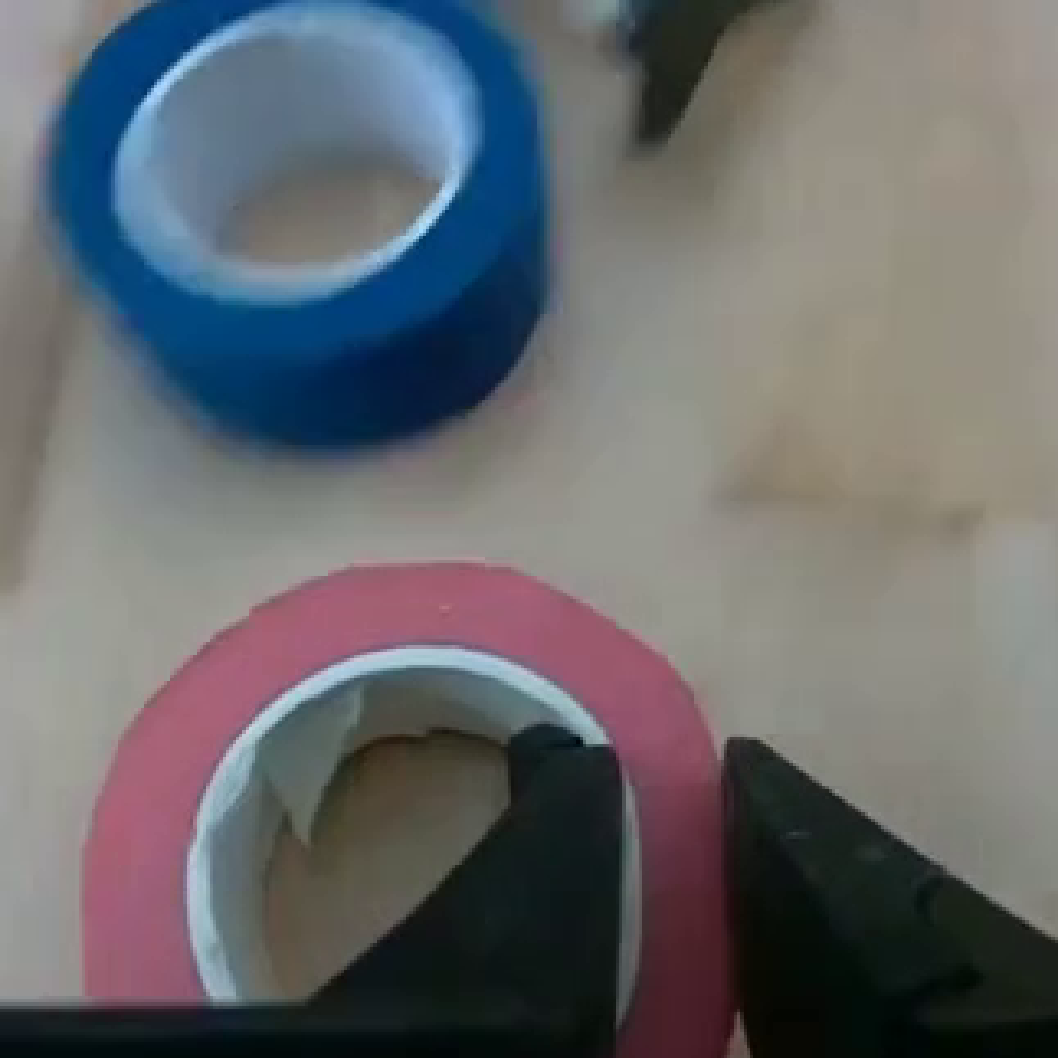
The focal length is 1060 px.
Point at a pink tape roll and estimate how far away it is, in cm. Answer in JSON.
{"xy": [479, 607], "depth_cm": 11.4}
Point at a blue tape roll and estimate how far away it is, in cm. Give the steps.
Pixel: (342, 365)
Endpoints: (60, 222), (545, 222)
Span in the image = 545 - 60 = 485 px
Physical span ≈ 6.0 cm
Distance from the camera = focal length × physical span / span in the image = 1060 × 6.0 / 485 = 13.1 cm
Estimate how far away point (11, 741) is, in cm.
13.9
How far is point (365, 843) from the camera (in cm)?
13.3
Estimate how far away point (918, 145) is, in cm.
16.9
